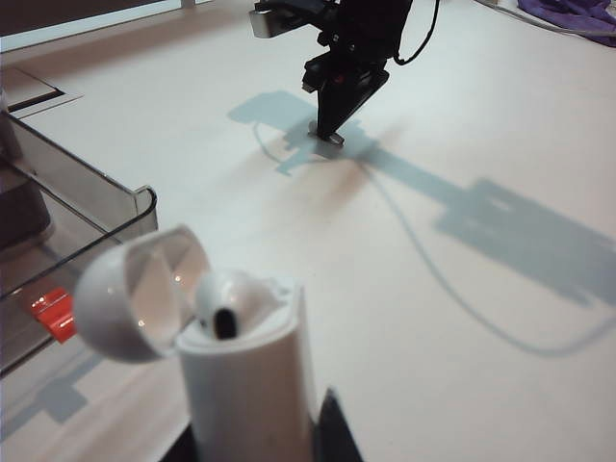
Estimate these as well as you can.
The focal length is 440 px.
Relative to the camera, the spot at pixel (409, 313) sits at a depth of 30 cm.
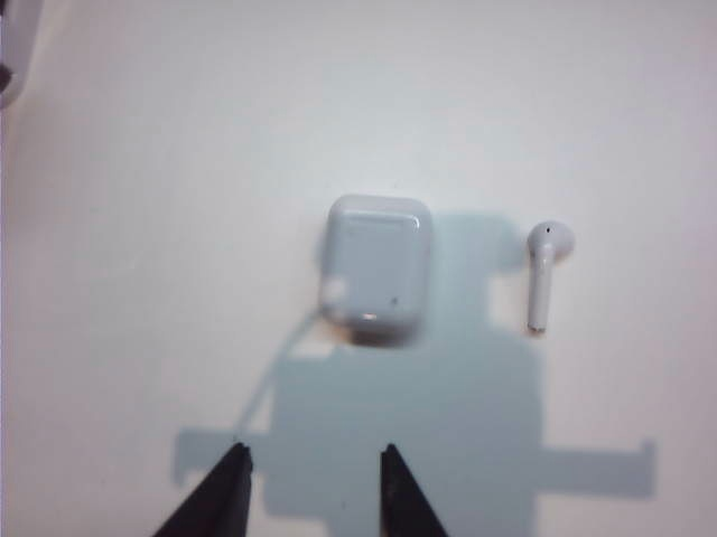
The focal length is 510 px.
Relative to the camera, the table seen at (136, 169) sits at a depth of 24 cm.
